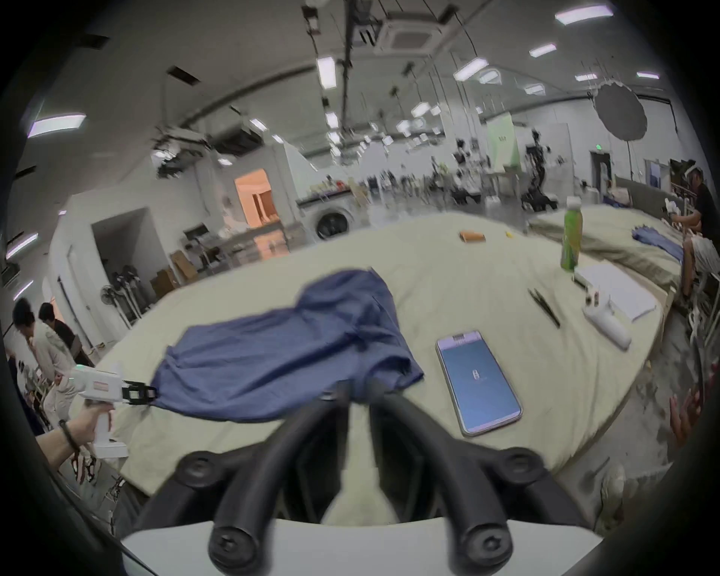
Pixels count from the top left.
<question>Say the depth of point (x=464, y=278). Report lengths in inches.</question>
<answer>Somewhere near 17.8 inches.</answer>
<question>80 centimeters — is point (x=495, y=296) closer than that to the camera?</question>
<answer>yes</answer>
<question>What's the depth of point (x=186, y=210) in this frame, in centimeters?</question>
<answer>Around 469.1 centimeters.</answer>
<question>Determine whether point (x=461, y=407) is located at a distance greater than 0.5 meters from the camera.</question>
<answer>no</answer>
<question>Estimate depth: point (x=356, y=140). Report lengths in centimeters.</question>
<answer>About 705.9 centimeters from the camera.</answer>
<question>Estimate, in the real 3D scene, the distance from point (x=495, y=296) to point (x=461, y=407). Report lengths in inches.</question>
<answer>Somewhere around 10.0 inches.</answer>
